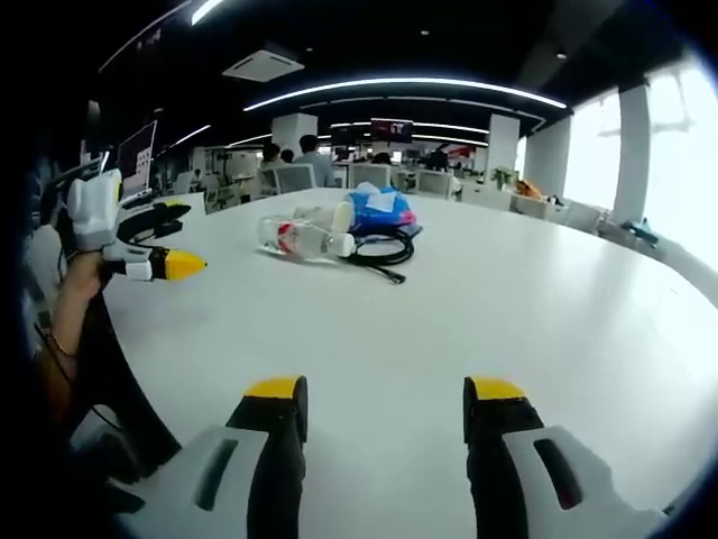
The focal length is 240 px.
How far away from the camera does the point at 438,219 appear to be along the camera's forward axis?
0.64 meters

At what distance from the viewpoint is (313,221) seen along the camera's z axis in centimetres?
35.4

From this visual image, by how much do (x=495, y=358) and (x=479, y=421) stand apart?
13.3 cm

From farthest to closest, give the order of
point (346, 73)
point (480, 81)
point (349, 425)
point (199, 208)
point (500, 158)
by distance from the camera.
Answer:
point (500, 158) → point (346, 73) → point (480, 81) → point (199, 208) → point (349, 425)

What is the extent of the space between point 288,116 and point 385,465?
616.0 cm

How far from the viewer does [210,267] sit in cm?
31.0

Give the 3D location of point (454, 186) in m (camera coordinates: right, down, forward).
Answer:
(0.982, -1.119, 2.803)

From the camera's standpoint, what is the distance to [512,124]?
13.219ft

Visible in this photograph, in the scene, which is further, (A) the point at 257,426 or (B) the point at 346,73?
(B) the point at 346,73

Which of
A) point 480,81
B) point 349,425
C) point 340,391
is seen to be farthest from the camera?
point 480,81

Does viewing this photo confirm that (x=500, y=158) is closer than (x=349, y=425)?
No

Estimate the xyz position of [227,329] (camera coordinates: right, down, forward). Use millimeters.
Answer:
(-148, 55, 194)

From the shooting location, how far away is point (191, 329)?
184mm

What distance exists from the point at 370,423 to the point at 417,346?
86 millimetres

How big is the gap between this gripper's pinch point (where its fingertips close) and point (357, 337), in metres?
0.08

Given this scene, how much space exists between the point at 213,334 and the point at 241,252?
0.23 m

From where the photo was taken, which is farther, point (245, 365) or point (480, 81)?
point (480, 81)

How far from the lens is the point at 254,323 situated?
208mm

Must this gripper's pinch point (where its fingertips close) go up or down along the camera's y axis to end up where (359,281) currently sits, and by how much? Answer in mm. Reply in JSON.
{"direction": "up", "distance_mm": 46}

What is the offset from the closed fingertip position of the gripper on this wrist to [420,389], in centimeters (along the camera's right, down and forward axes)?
(1.9, 2.8, 2.9)

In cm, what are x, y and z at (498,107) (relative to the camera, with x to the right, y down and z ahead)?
(258.2, -358.6, 368.0)

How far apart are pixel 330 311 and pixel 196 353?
0.14 m

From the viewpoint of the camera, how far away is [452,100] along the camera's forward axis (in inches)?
153.42

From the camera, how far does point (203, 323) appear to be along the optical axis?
0.20 meters

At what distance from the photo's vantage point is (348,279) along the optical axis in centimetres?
30.1

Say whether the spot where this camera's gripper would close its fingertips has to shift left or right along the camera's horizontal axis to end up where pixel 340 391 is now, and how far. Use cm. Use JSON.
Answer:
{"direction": "left", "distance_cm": 3.8}

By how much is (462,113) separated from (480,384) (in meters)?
6.09
